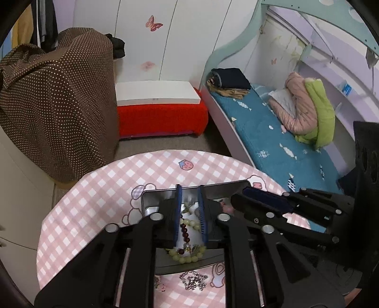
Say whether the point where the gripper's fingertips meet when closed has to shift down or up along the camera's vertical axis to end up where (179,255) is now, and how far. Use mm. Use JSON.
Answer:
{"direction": "down", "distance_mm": 107}

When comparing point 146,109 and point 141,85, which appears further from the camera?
point 141,85

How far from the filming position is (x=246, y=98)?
114.5 cm

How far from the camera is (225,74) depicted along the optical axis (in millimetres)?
1011

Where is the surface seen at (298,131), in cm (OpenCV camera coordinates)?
(88.8, -17.0, 93.7)

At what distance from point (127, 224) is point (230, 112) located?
92.9 centimetres

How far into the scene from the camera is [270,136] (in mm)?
897

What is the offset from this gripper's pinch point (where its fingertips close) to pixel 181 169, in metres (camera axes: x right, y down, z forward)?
(-0.014, -0.005, 0.129)

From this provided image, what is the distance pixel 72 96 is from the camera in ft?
1.009

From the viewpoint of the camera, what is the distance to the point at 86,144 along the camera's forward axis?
0.444m

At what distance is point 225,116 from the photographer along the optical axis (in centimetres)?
94.9

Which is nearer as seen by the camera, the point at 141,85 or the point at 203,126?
the point at 141,85

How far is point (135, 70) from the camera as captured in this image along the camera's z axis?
967 millimetres

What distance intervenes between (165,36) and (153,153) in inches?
40.39

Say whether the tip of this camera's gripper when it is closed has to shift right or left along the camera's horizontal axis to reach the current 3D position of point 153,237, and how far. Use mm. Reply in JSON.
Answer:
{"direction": "left", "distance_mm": 19}

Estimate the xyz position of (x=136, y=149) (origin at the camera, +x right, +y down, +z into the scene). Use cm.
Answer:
(-41.5, -2.2, 107.1)

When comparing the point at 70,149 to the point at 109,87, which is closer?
the point at 70,149

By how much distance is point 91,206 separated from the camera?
17.8 cm

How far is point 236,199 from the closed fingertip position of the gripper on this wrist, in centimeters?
4.7

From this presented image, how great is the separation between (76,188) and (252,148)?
0.806 metres

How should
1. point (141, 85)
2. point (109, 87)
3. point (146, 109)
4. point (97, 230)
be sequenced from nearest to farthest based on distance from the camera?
point (97, 230) < point (109, 87) < point (146, 109) < point (141, 85)

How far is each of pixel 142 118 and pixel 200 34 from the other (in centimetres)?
80.3

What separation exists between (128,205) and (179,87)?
107.6cm

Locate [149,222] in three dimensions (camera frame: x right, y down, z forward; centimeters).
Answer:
(-2.2, 3.9, 7.2)

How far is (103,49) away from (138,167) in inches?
24.45

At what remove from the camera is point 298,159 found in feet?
2.743

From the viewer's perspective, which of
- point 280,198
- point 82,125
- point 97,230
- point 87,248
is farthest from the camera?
point 82,125
